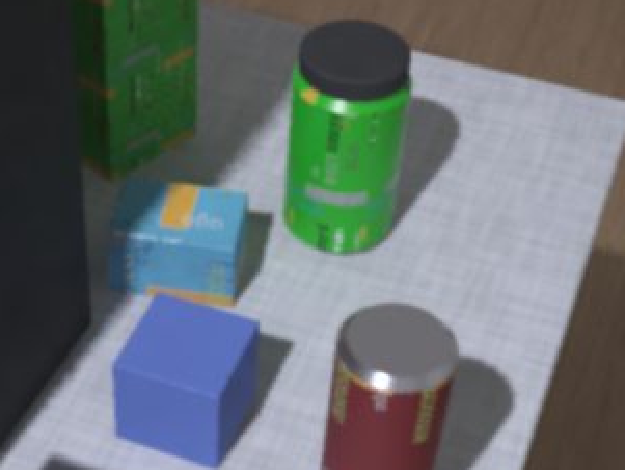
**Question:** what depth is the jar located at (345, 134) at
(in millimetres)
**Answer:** Approx. 753mm

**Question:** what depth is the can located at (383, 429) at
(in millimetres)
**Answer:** Approx. 583mm

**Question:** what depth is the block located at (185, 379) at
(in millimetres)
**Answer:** Approx. 658mm

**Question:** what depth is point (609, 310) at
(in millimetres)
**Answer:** Approx. 1767mm

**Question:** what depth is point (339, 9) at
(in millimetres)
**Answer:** Approx. 2258mm

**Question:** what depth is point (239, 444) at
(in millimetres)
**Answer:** Approx. 704mm

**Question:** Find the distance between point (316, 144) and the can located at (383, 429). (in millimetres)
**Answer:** Approx. 228mm

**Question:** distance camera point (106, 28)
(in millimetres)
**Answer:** Approx. 778mm

